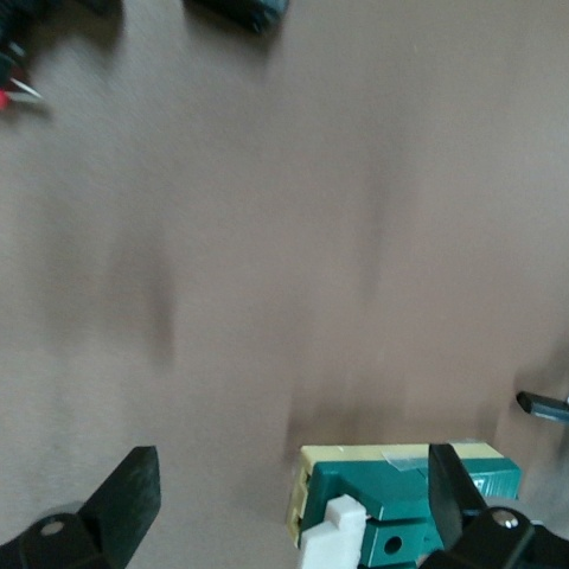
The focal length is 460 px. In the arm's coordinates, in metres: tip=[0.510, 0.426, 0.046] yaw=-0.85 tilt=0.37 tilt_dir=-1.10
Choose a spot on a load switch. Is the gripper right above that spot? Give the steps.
Load switch: pixel (398, 504)
Spot straight below the gripper: (260, 396)
Offset right in the image: about 0.046 m
Offset up in the image: about -0.038 m
Image right, in the arm's axes = (cos(yaw), sin(yaw)) = (cos(-0.85), sin(-0.85)) = (0.660, -0.751)
Image up, in the arm's axes = (-sin(yaw), cos(yaw)) = (0.751, 0.660)
Move = offset right * image right + offset up * image up = 0.046 * (0.660, -0.751) + (-0.038) * (0.751, 0.660) = (0.002, -0.060) m
Target = tip + move = (0.510, 0.426) + (0.002, -0.060) = (0.512, 0.366) m
Distance to move = sqrt(0.002^2 + (-0.060)^2) = 0.060 m
Lined up (within 0.02 m)? 0.060 >= 0.02, so no
